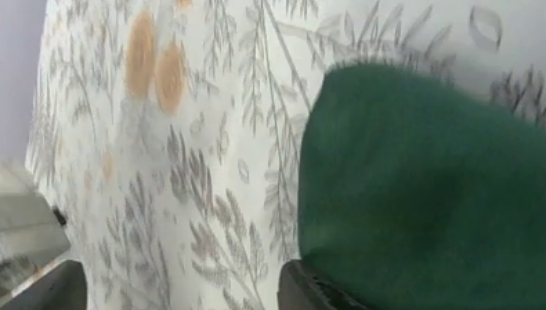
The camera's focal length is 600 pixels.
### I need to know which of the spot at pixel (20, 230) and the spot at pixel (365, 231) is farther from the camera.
The spot at pixel (20, 230)

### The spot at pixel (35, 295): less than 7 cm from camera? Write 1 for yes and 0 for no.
0

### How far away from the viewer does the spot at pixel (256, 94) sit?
18.3 cm

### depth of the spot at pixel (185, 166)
22.3 cm

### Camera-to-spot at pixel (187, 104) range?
22.7 cm

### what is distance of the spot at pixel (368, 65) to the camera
13.5 cm

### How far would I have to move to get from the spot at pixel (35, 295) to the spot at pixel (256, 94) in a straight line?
9.6 cm

